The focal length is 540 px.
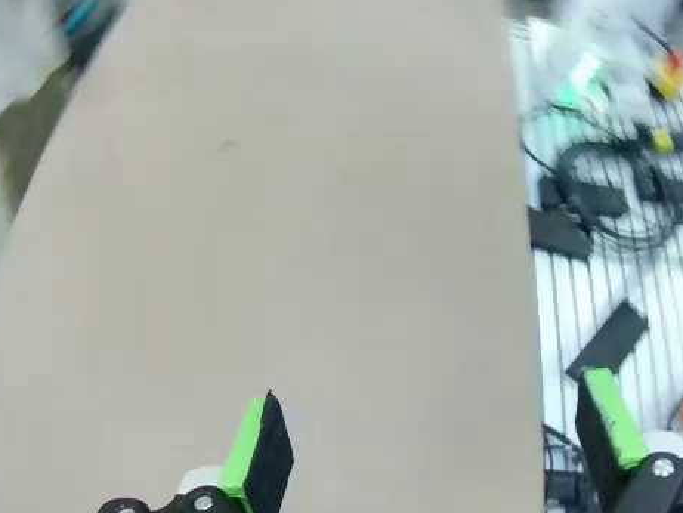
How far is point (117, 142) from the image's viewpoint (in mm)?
614

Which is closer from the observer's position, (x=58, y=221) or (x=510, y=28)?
(x=58, y=221)

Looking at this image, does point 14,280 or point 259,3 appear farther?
point 259,3

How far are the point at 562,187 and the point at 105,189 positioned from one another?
65.2cm

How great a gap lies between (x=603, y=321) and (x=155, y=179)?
62.6cm

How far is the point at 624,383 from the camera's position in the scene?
652 mm

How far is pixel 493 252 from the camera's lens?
56.9cm

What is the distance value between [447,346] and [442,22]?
50.1 centimetres

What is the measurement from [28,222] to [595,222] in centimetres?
77.0

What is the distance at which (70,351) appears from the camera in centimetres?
49.4

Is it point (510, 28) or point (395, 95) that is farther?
point (510, 28)

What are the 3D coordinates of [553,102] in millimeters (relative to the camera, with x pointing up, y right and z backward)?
(278, 382, -888)

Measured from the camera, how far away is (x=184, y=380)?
49.0 centimetres

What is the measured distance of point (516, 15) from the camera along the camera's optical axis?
2.23m

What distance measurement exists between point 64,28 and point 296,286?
1.44m

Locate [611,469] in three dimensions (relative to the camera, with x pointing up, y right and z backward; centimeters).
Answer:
(-4.5, 5.5, -9.5)

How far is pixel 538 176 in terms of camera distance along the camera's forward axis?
807mm

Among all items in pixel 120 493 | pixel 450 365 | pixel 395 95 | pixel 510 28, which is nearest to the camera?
pixel 120 493

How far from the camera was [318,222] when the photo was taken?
0.58 metres

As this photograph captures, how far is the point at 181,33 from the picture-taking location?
2.325ft

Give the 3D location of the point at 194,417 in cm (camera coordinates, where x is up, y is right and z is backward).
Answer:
(-15.0, -13.9, -47.4)

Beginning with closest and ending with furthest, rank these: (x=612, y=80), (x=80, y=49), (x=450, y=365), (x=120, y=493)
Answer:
1. (x=120, y=493)
2. (x=450, y=365)
3. (x=612, y=80)
4. (x=80, y=49)

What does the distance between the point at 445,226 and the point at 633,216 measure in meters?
0.41
